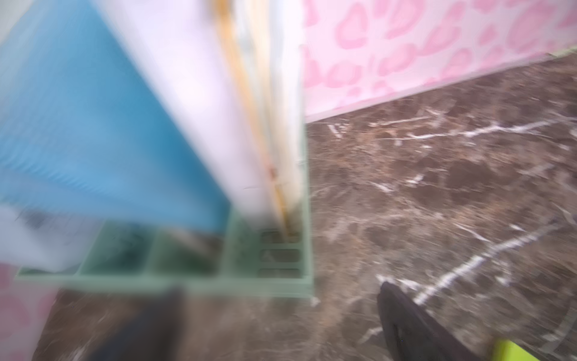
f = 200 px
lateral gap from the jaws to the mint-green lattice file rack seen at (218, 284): left: 6.1 cm
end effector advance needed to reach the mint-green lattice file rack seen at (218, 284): 6.9 cm
